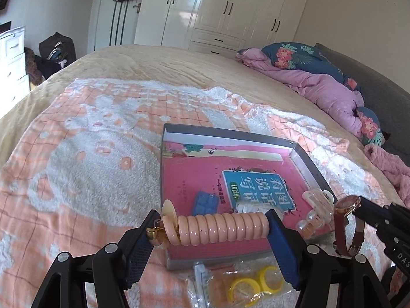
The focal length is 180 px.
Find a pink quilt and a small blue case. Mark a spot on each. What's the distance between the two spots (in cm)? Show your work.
Pink quilt: at (322, 91), depth ≈ 96.8 cm
Small blue case: at (206, 203), depth ≈ 21.5 cm
Gap across the image ≈ 95.5 cm
Depth gap = 96.8 − 21.5 = 75.3 cm
Straight-line distance = √(gap across the image² + depth gap²) = √(95.5² + 75.3²) = 121.6 cm
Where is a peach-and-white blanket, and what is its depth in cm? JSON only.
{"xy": [81, 158], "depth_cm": 23.7}
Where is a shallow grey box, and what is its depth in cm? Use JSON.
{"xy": [232, 135], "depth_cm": 34.3}
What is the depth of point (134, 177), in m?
0.25
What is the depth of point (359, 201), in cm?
14.2
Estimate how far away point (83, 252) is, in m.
0.14
